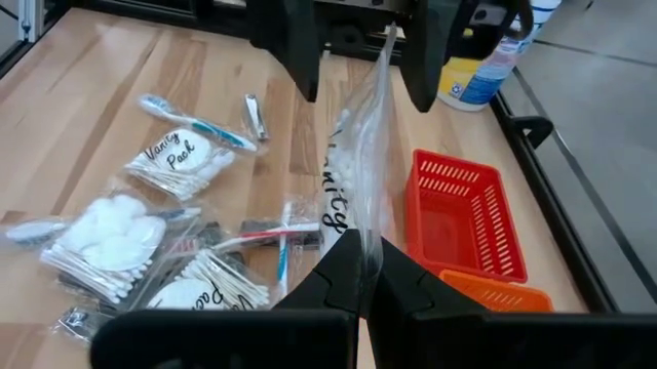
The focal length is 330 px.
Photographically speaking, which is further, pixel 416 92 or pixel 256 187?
pixel 256 187

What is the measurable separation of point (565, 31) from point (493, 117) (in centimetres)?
357.4

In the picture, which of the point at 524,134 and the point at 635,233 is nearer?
the point at 524,134

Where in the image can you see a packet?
[354,195]

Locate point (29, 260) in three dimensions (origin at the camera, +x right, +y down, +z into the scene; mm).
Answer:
(-264, 66, 291)

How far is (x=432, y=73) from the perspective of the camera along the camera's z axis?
137mm

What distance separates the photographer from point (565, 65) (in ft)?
9.07

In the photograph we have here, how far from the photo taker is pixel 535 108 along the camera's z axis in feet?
7.44

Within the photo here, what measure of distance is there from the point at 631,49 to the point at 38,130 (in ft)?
14.99

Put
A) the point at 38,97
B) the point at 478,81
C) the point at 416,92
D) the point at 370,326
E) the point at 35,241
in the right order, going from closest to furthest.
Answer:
the point at 370,326
the point at 416,92
the point at 35,241
the point at 38,97
the point at 478,81

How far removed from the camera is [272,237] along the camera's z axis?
34.3 cm

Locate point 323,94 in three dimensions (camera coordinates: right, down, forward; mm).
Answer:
(-8, -144, 523)

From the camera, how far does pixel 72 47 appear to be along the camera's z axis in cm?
46.8

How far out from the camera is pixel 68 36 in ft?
1.57

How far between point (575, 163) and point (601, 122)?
0.64 metres

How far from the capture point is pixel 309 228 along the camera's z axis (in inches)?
13.70

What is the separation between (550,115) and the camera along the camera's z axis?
7.394ft

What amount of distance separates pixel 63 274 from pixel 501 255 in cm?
42.5
